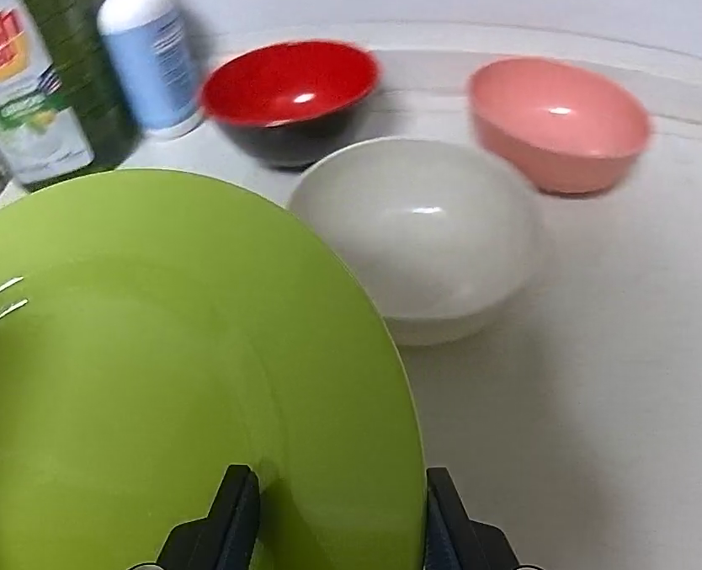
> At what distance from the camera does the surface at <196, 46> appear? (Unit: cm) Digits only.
38.9
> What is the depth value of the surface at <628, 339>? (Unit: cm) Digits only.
24.4
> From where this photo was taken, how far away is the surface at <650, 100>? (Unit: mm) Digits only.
371
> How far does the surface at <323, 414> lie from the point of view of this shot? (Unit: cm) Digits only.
11.6
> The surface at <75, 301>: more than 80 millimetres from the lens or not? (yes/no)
Yes.
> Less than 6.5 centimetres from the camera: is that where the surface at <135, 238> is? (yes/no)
No.
